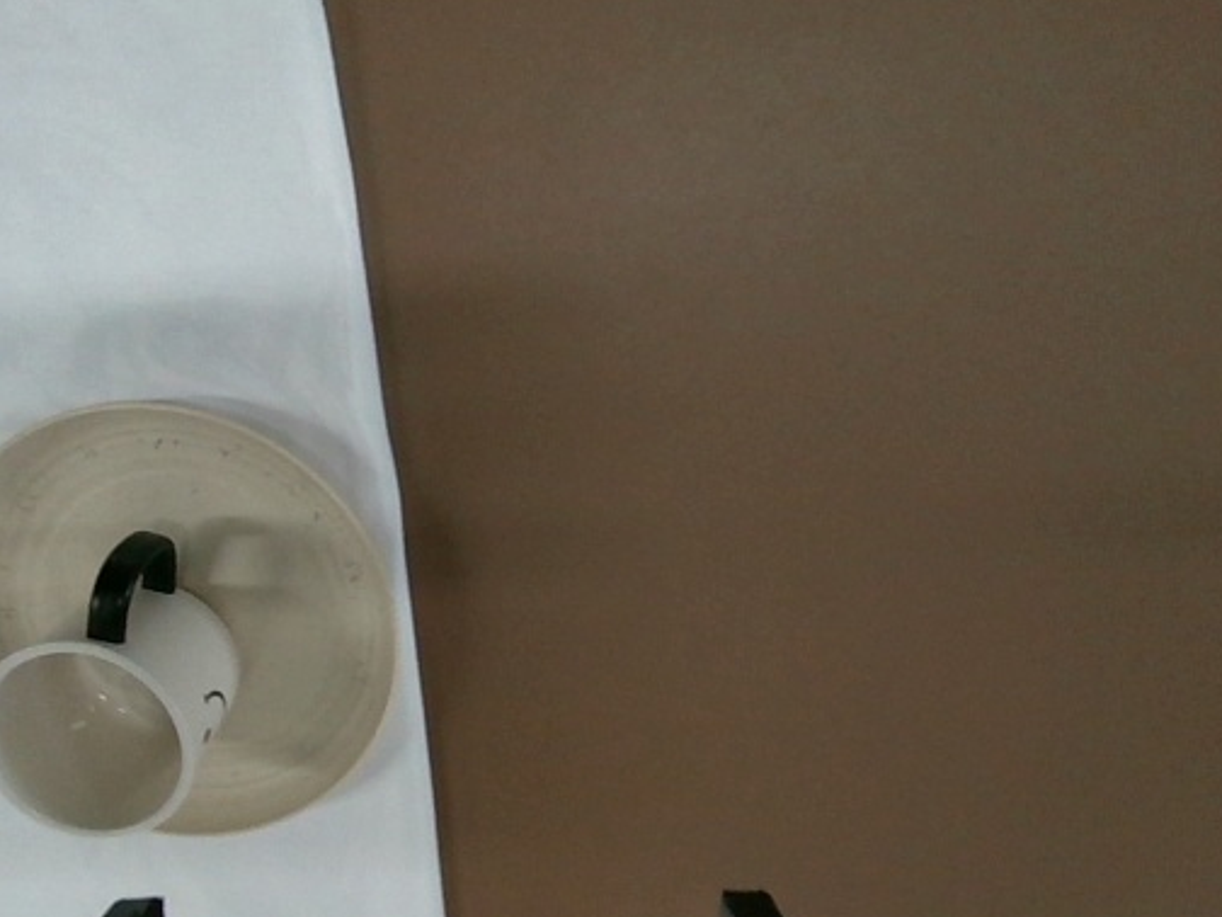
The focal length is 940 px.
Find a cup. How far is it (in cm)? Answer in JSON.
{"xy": [95, 724], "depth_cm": 46.2}
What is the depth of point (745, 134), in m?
0.39
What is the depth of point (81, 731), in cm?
45.3
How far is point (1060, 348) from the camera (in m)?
0.41
